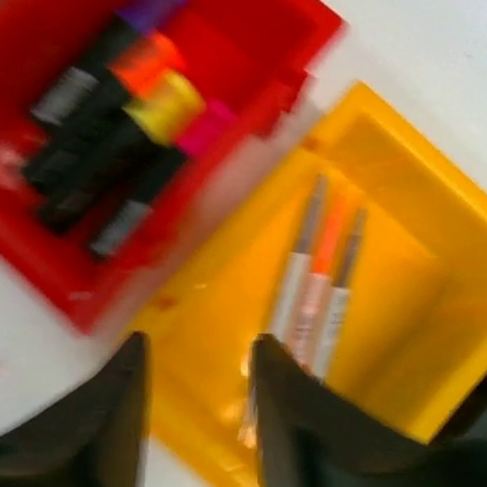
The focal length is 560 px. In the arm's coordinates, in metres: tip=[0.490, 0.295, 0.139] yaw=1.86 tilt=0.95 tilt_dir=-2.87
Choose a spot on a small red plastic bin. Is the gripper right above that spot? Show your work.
Small red plastic bin: pixel (249, 31)
Where the gripper would land: (198, 332)
Error right in the picture ~ 0.026 m
Error up in the picture ~ 0.149 m
Picture right, in the arm's axes = (cos(yaw), sin(yaw)) = (cos(1.86), sin(1.86)) = (-0.285, 0.958)
Picture up, in the arm's axes = (-sin(yaw), cos(yaw)) = (-0.958, -0.285)
Move = error right * picture right + error up * picture up = 0.026 * (-0.285, 0.958) + 0.149 * (-0.958, -0.285) = (-0.150, -0.018) m
Target = tip + move = (0.490, 0.295) + (-0.150, -0.018) = (0.340, 0.277) m
Length of the move = sqrt((-0.150)**2 + (-0.018)**2) = 0.151 m
Lined up (within 0.02 m)? 0.151 >= 0.02, so no
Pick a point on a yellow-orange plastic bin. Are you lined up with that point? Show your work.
Yellow-orange plastic bin: pixel (452, 277)
Where the gripper would land: (198, 332)
Error right in the picture ~ 0.135 m
Error up in the picture ~ 0.028 m
Picture right, in the arm's axes = (cos(yaw), sin(yaw)) = (cos(1.86), sin(1.86)) = (-0.285, 0.958)
Picture up, in the arm's axes = (-sin(yaw), cos(yaw)) = (-0.958, -0.285)
Move = error right * picture right + error up * picture up = 0.135 * (-0.285, 0.958) + 0.028 * (-0.958, -0.285) = (-0.065, 0.121) m
Target = tip + move = (0.490, 0.295) + (-0.065, 0.121) = (0.425, 0.416) m
Length of the move = sqrt((-0.065)**2 + 0.121**2) = 0.137 m
Lined up (within 0.02 m)? 0.137 >= 0.02, so no
